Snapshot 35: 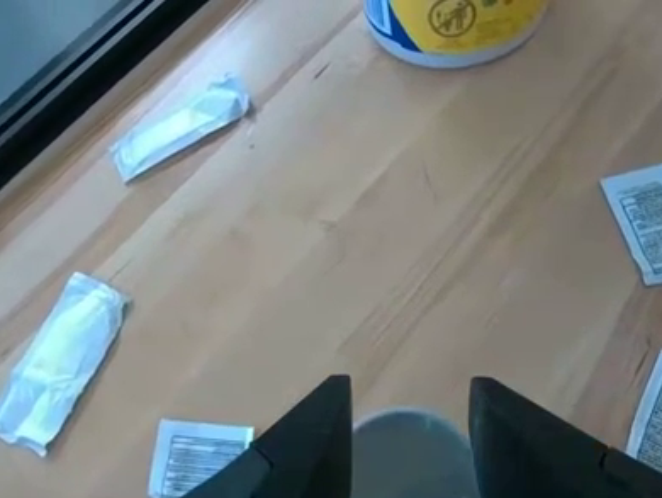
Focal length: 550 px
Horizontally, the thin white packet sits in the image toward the left.
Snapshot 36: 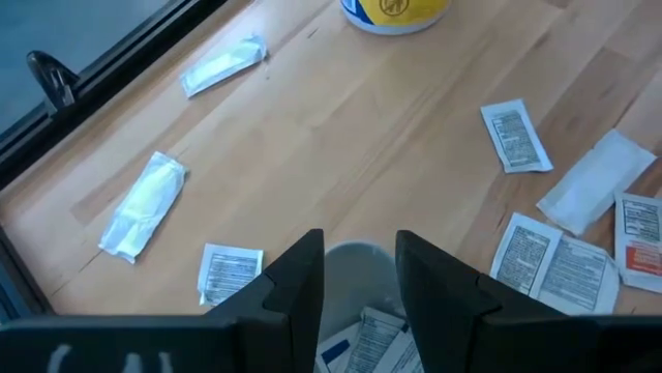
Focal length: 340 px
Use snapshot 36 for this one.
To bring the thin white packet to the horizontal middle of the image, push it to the right.
